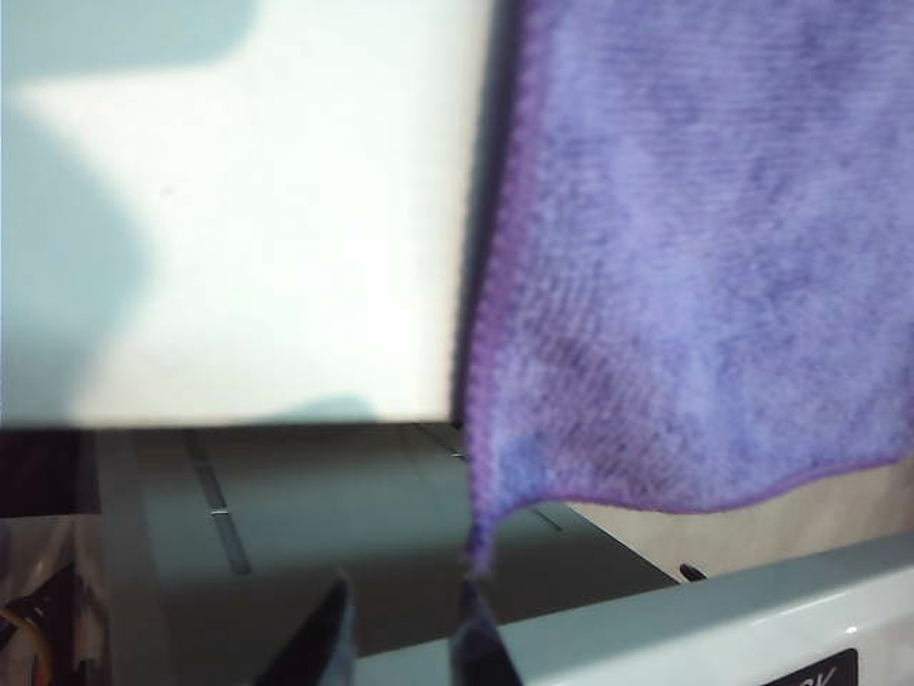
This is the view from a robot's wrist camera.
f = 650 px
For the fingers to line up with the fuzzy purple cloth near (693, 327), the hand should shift 5cm right.
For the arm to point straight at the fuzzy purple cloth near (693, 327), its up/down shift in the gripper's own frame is 3cm up.
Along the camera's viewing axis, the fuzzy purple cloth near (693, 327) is 11cm out.
